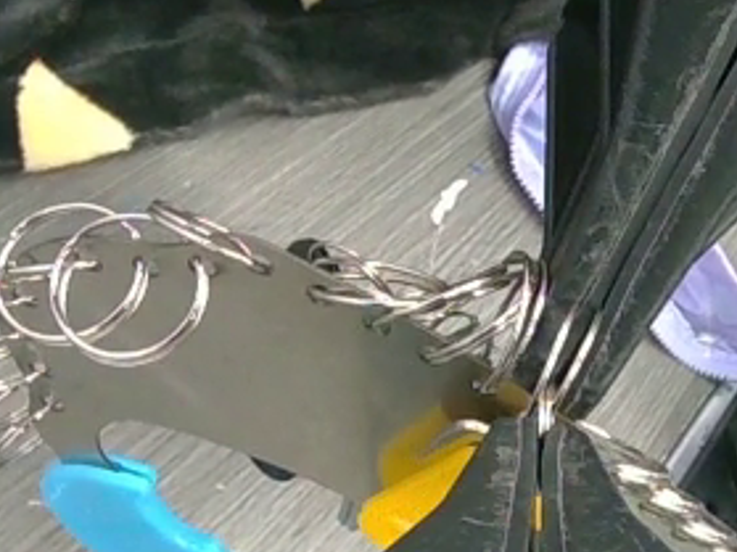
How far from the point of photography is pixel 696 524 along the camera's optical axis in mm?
171

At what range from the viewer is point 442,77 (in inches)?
19.21

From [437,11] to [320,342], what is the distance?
337 mm

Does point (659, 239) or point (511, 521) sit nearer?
point (511, 521)

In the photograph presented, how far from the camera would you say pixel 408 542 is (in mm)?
98

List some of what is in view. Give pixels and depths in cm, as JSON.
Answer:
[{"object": "sky-blue fob", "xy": [165, 534], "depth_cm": 21.3}, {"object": "yellow-tagged key", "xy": [410, 482], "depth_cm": 17.3}]

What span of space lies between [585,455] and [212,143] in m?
0.318

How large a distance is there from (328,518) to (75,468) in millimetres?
176

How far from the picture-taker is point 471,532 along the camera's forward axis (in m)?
0.099

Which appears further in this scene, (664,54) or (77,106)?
(77,106)

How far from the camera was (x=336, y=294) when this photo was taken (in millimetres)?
160

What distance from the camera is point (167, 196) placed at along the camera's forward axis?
401mm

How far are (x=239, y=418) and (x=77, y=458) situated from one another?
4.1 centimetres

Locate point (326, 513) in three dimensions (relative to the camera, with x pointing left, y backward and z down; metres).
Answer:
(0.014, -0.369, 0.084)

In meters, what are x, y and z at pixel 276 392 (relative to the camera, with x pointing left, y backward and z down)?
(0.015, -0.173, 0.019)

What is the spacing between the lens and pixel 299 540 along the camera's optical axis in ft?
1.185

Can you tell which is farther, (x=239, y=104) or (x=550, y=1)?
(x=550, y=1)

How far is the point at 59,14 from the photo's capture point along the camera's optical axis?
1.286 ft
